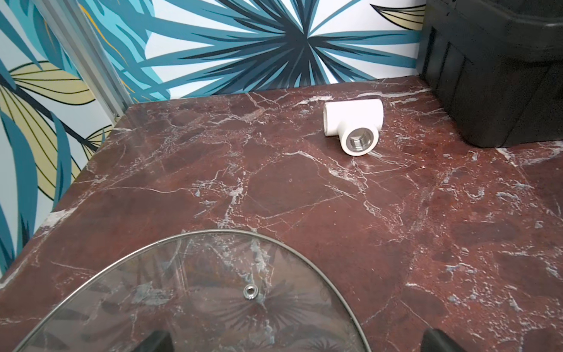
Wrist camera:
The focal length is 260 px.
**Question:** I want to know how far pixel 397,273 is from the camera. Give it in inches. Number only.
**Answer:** 7.2

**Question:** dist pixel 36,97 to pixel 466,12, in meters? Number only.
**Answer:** 0.482

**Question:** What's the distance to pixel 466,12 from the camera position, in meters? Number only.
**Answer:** 0.233

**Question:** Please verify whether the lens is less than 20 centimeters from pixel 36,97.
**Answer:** Nope.

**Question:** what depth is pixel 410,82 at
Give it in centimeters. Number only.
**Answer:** 36.6

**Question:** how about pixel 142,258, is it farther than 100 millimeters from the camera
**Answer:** Yep.

